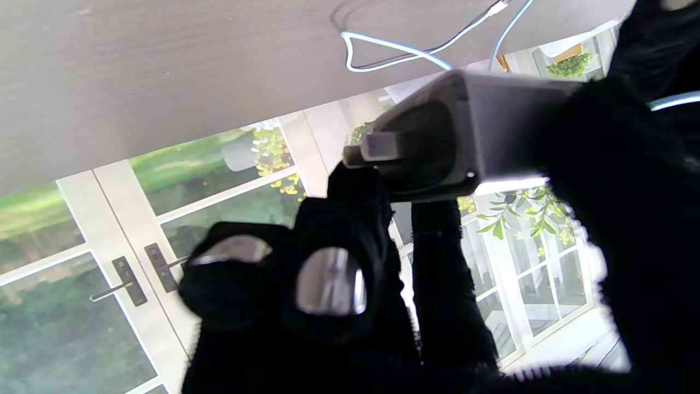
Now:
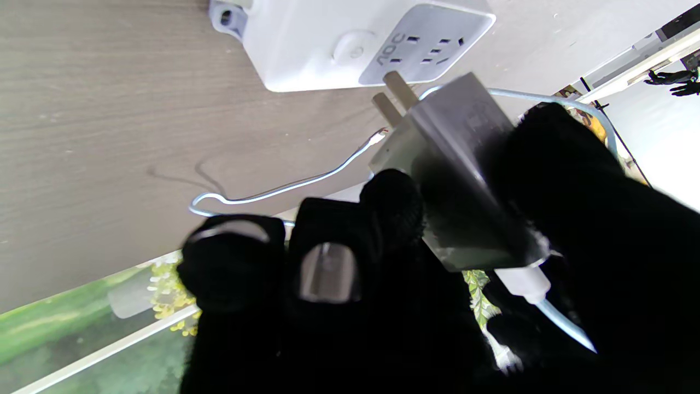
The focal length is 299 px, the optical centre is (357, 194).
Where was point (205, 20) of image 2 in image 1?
out of view
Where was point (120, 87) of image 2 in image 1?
out of view
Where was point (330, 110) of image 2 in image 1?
out of view
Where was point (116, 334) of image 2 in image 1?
[230, 182]
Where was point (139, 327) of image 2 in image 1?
[246, 180]
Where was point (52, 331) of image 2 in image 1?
[184, 173]
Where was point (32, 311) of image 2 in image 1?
[168, 155]
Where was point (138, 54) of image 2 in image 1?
out of view
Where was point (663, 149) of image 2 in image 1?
out of view
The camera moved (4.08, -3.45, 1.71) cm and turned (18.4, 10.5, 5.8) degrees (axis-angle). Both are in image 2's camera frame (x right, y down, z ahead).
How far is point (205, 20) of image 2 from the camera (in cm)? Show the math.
Same point in image 1: out of view, so can't triangulate
Estimated depth ~ 10.5 cm
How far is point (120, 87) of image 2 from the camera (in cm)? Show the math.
Same point in image 1: out of view, so can't triangulate
Estimated depth ~ 11.4 cm
